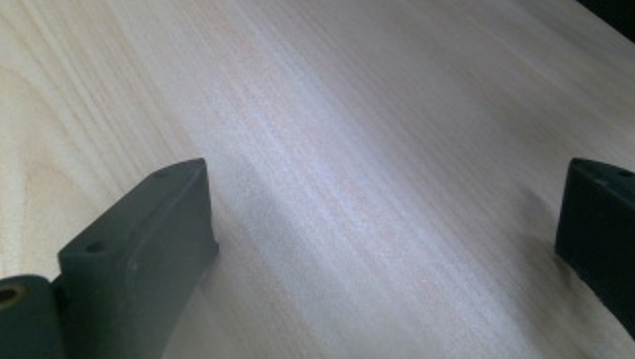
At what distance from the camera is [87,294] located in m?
0.06

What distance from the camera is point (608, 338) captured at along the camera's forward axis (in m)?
0.09

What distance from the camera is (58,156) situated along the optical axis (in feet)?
0.39

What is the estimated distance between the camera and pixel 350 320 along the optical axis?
0.10m

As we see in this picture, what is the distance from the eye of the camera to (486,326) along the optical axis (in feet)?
0.30

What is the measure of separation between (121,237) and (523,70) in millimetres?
113

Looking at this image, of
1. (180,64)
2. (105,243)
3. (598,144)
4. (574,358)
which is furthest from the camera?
(180,64)

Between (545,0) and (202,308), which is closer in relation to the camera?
(202,308)

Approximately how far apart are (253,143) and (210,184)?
16 mm

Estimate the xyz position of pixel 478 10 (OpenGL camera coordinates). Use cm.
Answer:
(5.2, 5.4, -13.2)

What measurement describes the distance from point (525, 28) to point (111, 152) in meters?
0.13

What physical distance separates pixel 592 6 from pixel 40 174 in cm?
16.9

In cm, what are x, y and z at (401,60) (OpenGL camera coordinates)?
(2.5, 3.6, -12.5)

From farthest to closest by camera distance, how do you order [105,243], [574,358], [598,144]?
[598,144] > [574,358] > [105,243]

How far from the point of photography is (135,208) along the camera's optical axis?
0.07 metres

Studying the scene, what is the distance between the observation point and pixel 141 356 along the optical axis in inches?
2.70

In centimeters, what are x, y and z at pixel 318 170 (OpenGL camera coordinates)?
(0.0, 0.2, -11.2)

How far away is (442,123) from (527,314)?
0.05 metres

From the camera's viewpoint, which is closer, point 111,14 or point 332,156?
point 332,156

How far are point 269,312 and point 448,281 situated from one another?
41 millimetres

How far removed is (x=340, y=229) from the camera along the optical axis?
104 mm

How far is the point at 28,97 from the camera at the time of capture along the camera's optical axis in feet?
0.42

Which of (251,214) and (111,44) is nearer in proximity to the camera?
(251,214)
